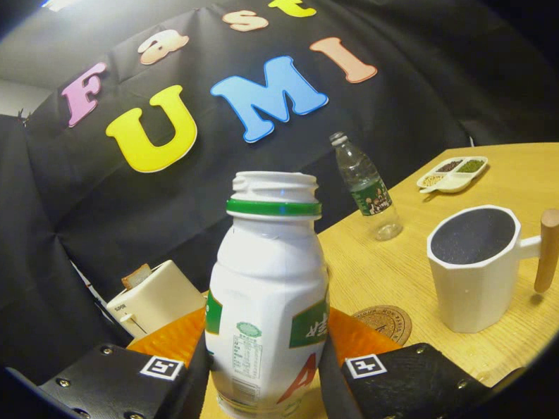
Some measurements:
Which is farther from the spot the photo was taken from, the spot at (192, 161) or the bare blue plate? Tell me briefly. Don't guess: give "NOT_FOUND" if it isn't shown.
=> NOT_FOUND
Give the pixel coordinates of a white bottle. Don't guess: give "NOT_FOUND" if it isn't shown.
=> (268, 303)
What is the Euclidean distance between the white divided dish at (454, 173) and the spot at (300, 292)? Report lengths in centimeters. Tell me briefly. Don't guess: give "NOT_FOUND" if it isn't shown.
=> About 59.2 cm.
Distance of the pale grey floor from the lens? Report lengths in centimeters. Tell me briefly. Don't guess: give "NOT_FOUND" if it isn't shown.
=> NOT_FOUND
